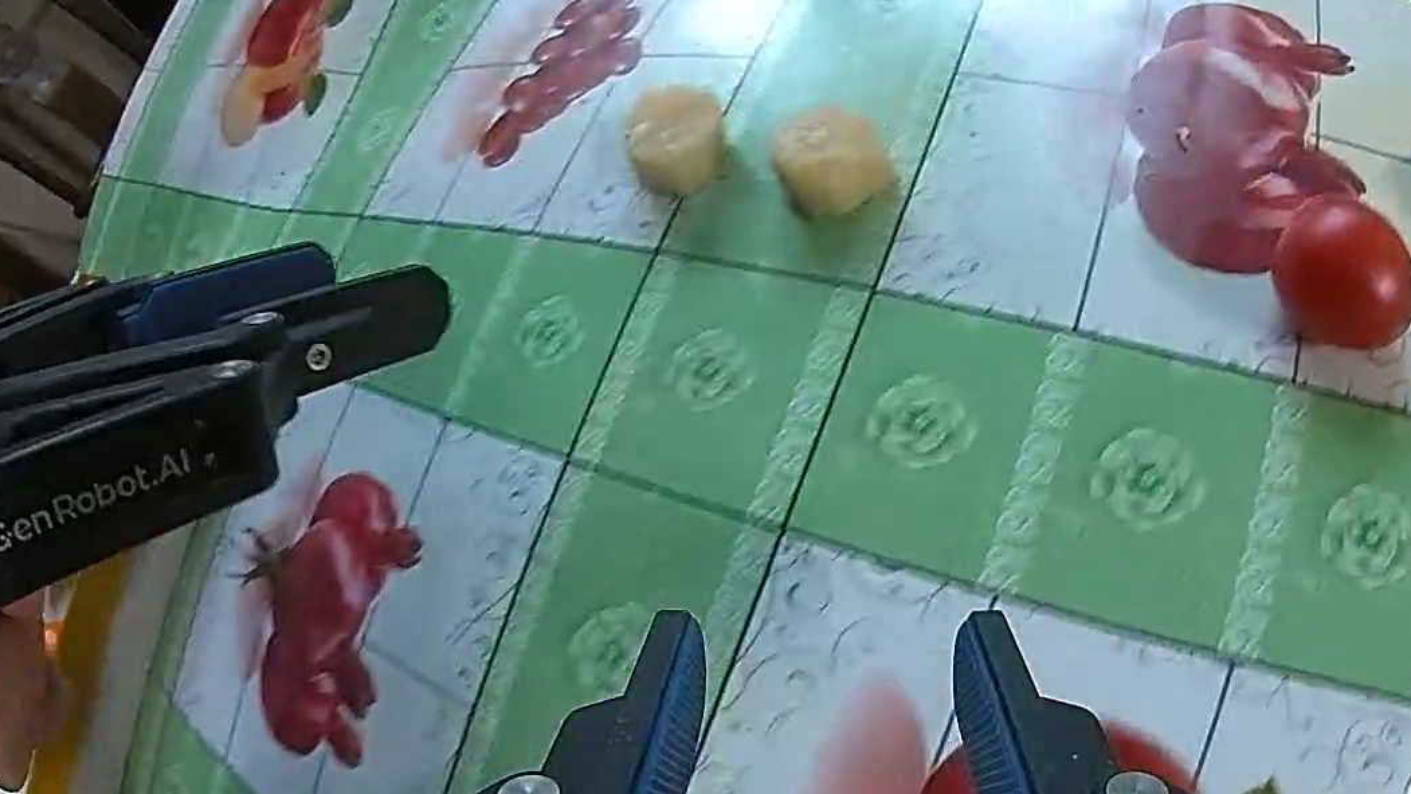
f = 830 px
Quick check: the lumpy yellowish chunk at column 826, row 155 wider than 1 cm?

Yes

